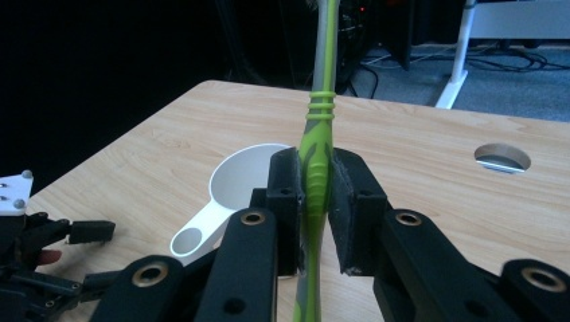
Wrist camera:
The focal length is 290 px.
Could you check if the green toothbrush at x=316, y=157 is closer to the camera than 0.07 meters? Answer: no
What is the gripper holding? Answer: The gripper is holding a green and grey handle that looks like a toothbrush.
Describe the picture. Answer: A black robot gripper holds a green and grey toothbrush-like handle upright over a light wooden table, with a white cup with a handle behind it and part of another gripper at the left.
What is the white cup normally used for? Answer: It is normally used for holding drinks or other contents.
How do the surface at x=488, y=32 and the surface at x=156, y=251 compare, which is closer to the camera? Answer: the surface at x=156, y=251
